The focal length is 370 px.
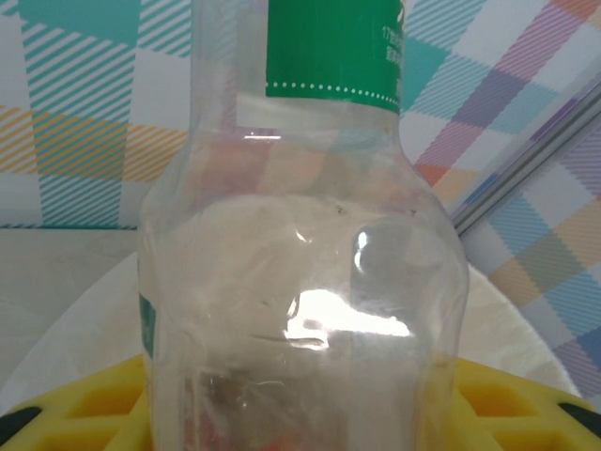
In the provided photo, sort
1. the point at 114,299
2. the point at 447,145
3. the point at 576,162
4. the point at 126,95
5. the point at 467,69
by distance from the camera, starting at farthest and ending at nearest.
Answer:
1. the point at 576,162
2. the point at 447,145
3. the point at 467,69
4. the point at 126,95
5. the point at 114,299

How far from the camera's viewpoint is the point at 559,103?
1.981 ft

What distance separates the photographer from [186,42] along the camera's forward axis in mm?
351

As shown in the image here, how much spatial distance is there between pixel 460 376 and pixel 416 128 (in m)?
0.525

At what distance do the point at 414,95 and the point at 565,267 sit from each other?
44.1 centimetres

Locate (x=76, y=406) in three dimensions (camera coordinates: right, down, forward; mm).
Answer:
(-41, 33, 68)

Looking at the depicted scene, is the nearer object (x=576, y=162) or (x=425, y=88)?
(x=425, y=88)

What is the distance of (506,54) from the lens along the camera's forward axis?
48.3 centimetres

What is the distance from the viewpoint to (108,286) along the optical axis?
14.1 centimetres

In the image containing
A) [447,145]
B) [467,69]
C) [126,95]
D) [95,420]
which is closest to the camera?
[95,420]

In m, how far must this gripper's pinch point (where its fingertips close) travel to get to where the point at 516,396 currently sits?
0.047

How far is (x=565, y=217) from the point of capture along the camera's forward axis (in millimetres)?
656

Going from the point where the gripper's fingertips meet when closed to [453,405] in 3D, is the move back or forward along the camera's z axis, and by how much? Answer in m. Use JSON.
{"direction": "back", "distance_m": 0.026}

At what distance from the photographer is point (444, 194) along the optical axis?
72.5cm

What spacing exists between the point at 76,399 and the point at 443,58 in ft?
1.678

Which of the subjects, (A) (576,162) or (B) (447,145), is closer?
(B) (447,145)

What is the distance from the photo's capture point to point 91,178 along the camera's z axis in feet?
1.446

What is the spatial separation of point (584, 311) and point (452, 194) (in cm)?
30.0

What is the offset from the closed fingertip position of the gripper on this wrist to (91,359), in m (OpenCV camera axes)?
(-0.070, 0.010, 0.031)

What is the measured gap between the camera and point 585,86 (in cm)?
58.9

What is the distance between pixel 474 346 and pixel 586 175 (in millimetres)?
563

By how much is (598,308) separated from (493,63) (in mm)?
448

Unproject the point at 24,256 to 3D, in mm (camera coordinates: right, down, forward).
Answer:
(-318, 34, 429)

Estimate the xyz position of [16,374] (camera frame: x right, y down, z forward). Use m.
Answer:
(-0.085, 0.045, 0.112)

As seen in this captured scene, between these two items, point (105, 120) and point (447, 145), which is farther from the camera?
point (447, 145)

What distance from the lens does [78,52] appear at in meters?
0.329

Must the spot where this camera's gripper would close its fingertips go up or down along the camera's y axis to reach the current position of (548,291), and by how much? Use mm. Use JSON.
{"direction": "down", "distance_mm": 86}
